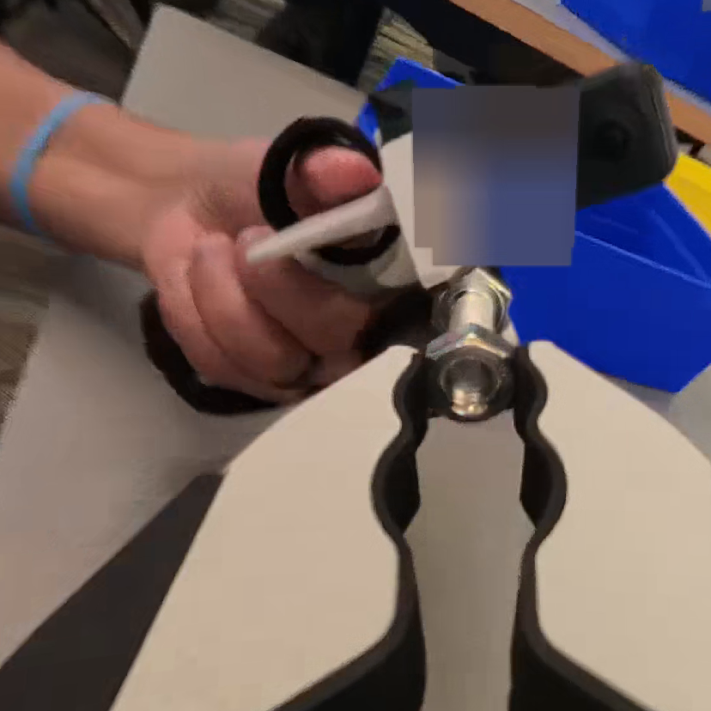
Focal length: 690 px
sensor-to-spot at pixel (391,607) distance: 73 mm
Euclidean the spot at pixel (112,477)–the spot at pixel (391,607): 232 mm
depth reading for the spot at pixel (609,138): 249 mm
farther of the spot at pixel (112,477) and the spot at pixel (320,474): the spot at pixel (112,477)
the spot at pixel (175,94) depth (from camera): 581 mm
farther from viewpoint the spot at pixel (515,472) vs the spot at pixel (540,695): the spot at pixel (515,472)
